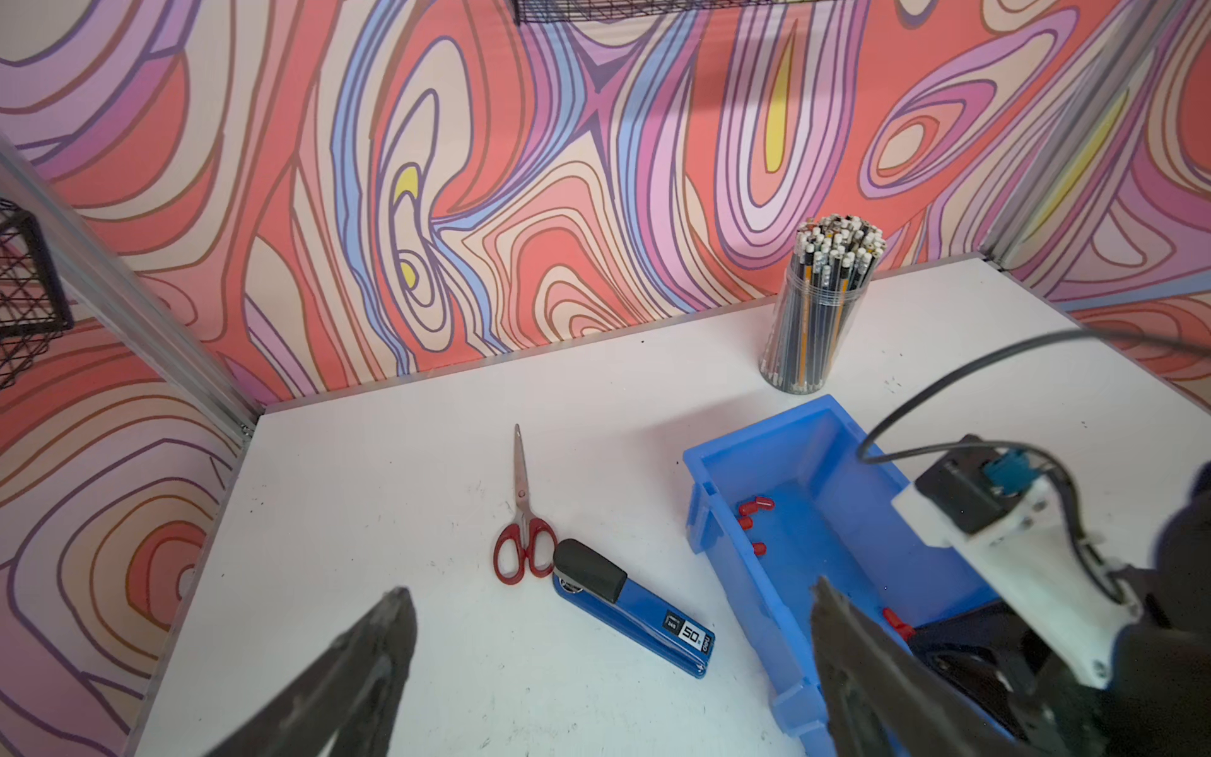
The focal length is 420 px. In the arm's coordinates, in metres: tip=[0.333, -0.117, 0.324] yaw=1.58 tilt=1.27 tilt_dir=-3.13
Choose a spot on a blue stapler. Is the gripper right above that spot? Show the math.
Blue stapler: at (655, 623)
Going straight down, the gripper lands: below the picture
Gap right in the picture ≈ 0.033 m
Gap up in the picture ≈ 0.079 m
Picture right, in the arm's axes = (cos(yaw), sin(yaw)) = (cos(1.58), sin(1.58)) = (-0.009, 1.000)
Picture up, in the arm's axes = (-sin(yaw), cos(yaw)) = (-1.000, -0.009)
Move = gap right * picture right + gap up * picture up = 0.033 * (-0.009, 1.000) + 0.079 * (-1.000, -0.009) = (-0.079, 0.032) m
Goal = tip + move = (0.333, -0.117) + (-0.079, 0.032) = (0.254, -0.085) m
Distance to move = sqrt((-0.079)^2 + 0.032^2) = 0.085 m
Lined up (within 0.02 m)? 0.085 >= 0.02, so no
